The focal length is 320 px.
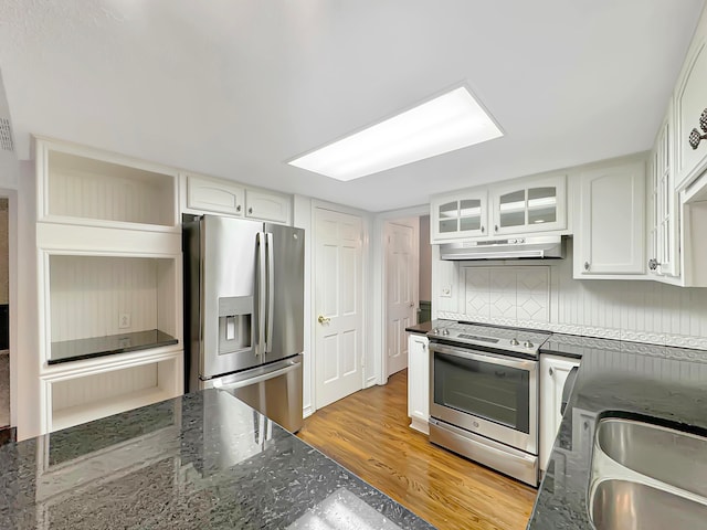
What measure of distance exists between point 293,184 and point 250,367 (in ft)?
4.81

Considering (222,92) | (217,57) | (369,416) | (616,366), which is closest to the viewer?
(217,57)

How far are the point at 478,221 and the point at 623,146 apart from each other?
1001 mm

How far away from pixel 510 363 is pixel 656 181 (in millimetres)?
1309

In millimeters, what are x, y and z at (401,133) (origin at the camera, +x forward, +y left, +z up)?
(1702, -258, 709)

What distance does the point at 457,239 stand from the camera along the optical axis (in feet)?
8.95

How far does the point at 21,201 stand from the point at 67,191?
24 cm

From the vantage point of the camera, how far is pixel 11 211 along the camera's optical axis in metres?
2.24

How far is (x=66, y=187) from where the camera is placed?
208cm

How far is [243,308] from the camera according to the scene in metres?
2.27

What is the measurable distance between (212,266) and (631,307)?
2.87 meters

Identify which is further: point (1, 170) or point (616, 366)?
point (1, 170)

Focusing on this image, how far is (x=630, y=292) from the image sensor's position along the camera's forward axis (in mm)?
2186

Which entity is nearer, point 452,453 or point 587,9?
point 587,9

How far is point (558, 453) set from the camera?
901mm

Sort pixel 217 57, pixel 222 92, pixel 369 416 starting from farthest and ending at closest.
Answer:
pixel 369 416
pixel 222 92
pixel 217 57

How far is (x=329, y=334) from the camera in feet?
10.8

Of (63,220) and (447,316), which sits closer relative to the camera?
(63,220)

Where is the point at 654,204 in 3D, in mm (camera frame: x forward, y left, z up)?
(1699, -1614, 323)

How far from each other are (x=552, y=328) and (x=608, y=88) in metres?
1.84

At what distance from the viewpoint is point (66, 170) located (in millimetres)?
2070

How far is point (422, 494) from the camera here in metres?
1.99

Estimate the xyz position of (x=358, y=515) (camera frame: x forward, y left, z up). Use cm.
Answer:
(62, -1, -49)
